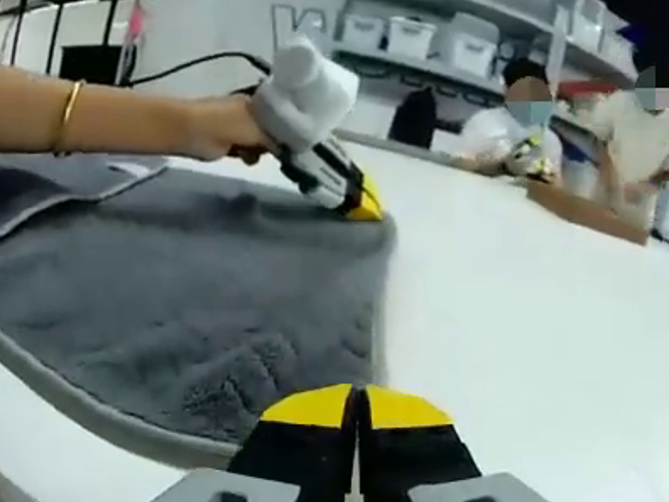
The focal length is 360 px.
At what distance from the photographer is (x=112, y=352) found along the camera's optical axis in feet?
0.416

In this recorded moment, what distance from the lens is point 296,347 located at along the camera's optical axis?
16.6 centimetres

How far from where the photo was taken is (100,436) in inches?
3.77

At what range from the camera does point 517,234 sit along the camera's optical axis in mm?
496

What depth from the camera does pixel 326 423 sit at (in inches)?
3.41

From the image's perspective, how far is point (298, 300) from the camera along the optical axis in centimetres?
20.5

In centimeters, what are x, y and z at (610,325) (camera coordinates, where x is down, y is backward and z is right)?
(7.6, -25.8, 25.8)

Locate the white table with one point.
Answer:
(561, 327)

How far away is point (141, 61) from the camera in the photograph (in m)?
2.361

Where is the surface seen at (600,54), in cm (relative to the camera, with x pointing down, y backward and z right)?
(-149.8, -191.7, 210.7)

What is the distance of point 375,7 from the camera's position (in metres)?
2.231

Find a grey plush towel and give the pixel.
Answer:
(173, 284)

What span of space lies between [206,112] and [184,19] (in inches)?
112.77

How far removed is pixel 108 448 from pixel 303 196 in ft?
1.131

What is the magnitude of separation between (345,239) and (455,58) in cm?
234.6

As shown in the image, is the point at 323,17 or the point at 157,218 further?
the point at 323,17

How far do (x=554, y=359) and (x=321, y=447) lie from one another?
19.6 cm

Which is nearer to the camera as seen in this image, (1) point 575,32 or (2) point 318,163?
(2) point 318,163

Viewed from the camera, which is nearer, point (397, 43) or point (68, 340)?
point (68, 340)
